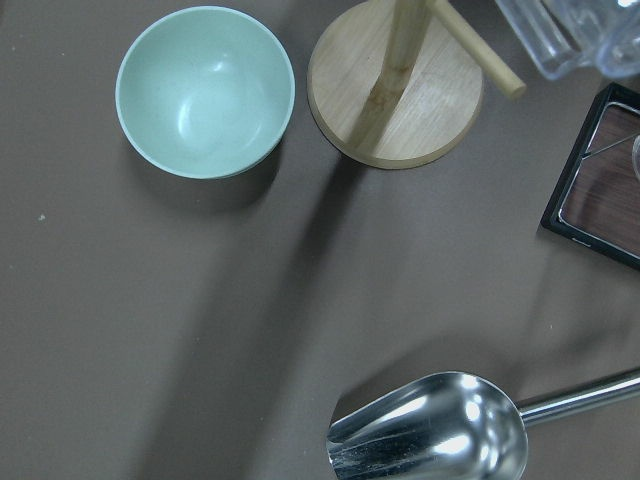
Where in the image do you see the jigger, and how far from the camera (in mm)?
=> No jigger in view, so I can't say.
What depth would a depth sensor at the camera report for the metal scoop at (430, 435)? No need to be exact.
=> 353 mm.
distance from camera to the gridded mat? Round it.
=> I can't spot any gridded mat.
Tell me how far into the scene pixel (313, 430) sits, measured from the camera. No need to be exact.
=> 371 mm.
Give a pixel on the pale green bowl, and its distance along the optical axis in mm.
=> (205, 90), 393 mm
